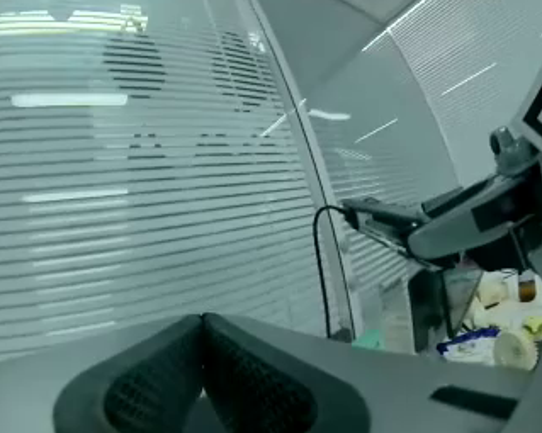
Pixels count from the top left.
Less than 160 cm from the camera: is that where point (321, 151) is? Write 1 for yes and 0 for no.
1
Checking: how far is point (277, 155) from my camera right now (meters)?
0.637 m.
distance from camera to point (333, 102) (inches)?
33.3 in.
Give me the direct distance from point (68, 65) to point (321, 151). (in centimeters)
67.8 cm.
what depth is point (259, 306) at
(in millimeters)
518 mm.
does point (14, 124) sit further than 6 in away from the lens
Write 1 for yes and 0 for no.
1
